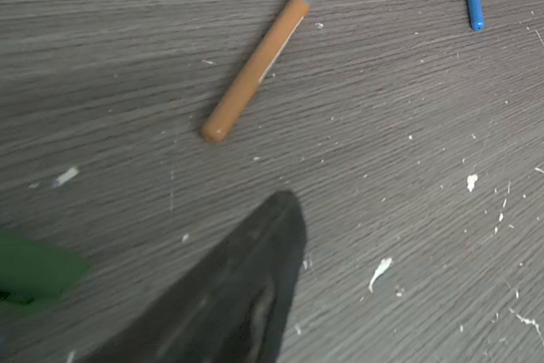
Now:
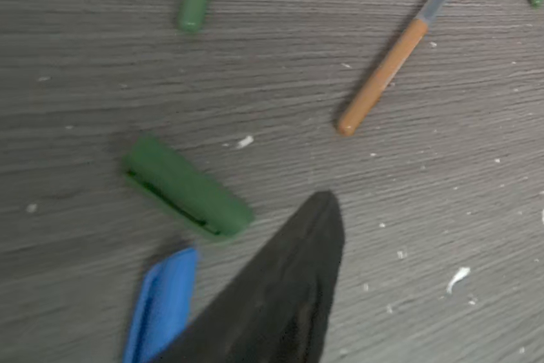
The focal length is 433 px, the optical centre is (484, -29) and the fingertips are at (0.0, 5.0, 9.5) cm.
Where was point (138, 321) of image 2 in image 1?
out of view
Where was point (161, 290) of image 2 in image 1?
out of view
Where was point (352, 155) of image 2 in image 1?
[228, 165]
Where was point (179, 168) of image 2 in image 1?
out of view
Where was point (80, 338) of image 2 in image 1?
out of view
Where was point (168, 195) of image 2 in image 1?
out of view
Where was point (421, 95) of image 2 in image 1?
[310, 83]
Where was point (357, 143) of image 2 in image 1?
[233, 149]
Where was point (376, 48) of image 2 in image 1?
[247, 38]
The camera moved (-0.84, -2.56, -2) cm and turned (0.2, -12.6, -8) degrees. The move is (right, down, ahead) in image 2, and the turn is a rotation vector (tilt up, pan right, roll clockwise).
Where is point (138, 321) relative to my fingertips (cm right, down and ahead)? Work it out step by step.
In image 1: out of view, so can't triangulate
Estimated depth ≈ 16.5 cm
Right of the camera ≈ -13.3 cm
Down from the camera ≈ 12.5 cm
Offset = (right, down, depth) − fingertips = (-13.3, 12.5, 16.5) − (0.0, 5.0, 9.5) = (-13.3, 7.5, 7.0) cm
Would the fingertips close on that exact spot? no
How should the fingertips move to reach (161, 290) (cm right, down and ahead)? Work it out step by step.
In image 1: out of view, so can't triangulate
Estimated depth ≈ 16.9 cm
Right of the camera ≈ -12.7 cm
Down from the camera ≈ 11.7 cm
Offset = (right, down, depth) − fingertips = (-12.7, 11.7, 16.9) − (0.0, 5.0, 9.5) = (-12.7, 6.7, 7.4) cm
Would the fingertips close on that exact spot? no
